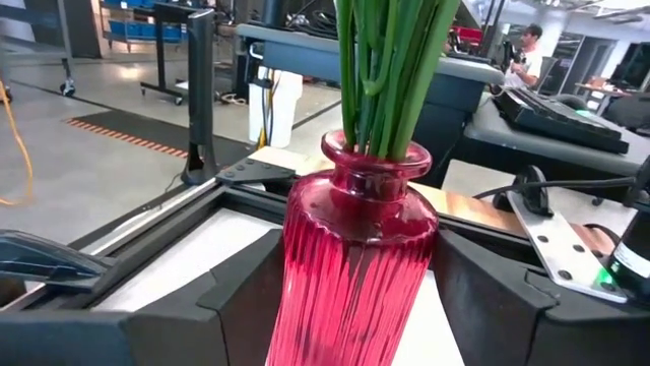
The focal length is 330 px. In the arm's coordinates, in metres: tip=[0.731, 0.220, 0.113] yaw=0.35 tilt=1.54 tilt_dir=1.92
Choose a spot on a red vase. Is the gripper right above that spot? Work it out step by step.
Red vase: at (360, 222)
Where the gripper would land: (358, 243)
Offset right in the picture ≈ -0.003 m
Offset up in the picture ≈ -0.008 m (measured in the arm's xy plane; from this camera angle, the point appears above the landing spot)
Picture right, in the arm's axes = (cos(yaw), sin(yaw)) = (cos(0.35), sin(0.35)) = (0.939, 0.343)
Picture up, in the arm's axes = (-sin(yaw), cos(yaw)) = (-0.343, 0.939)
Move = offset right × picture right + offset up × picture up = -0.003 × (0.939, 0.343) + (-0.008) × (-0.343, 0.939) = (0.000, -0.009) m
Goal = tip + move = (0.731, 0.220) + (0.000, -0.009) = (0.731, 0.211) m
Distance to move = √(0.000² + (-0.009)²) = 0.009 m
Lined up (within 0.02 m)? 0.009 < 0.02, so yes
